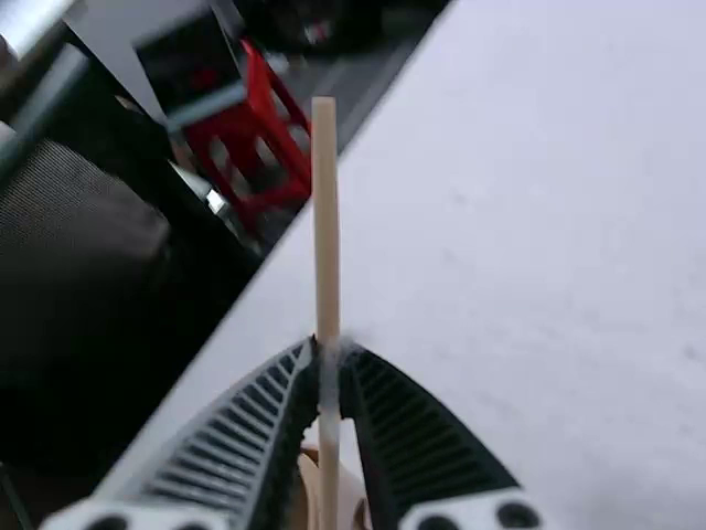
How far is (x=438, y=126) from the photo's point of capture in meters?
0.542

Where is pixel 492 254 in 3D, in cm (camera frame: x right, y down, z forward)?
(13.5, -0.4, 44.8)

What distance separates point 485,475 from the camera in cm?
9.0

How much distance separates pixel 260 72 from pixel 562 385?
4.360 ft

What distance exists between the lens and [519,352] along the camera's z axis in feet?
1.312

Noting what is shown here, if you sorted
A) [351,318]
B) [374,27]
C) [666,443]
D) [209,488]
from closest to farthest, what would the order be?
[209,488] < [666,443] < [351,318] < [374,27]

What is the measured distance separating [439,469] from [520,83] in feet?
1.712

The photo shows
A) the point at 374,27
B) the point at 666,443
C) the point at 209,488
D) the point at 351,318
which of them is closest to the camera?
the point at 209,488

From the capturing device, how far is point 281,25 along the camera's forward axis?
2181 millimetres

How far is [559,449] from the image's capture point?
36.0 cm

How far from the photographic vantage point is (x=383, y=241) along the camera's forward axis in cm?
49.7

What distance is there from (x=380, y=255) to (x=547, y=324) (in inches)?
6.46

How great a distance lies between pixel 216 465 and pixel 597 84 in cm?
53.4

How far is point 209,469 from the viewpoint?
0.090 m

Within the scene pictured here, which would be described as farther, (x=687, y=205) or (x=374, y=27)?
(x=374, y=27)

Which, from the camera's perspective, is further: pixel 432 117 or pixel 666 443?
pixel 432 117

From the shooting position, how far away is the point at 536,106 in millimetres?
509

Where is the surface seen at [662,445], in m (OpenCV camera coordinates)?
(0.218, 0.127, 0.341)

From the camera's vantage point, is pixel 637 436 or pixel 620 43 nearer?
pixel 637 436

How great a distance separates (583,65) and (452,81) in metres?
0.132

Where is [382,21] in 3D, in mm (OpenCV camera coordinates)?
(165, -959, 2037)

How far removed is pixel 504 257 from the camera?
442 mm

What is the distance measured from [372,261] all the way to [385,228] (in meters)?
0.038
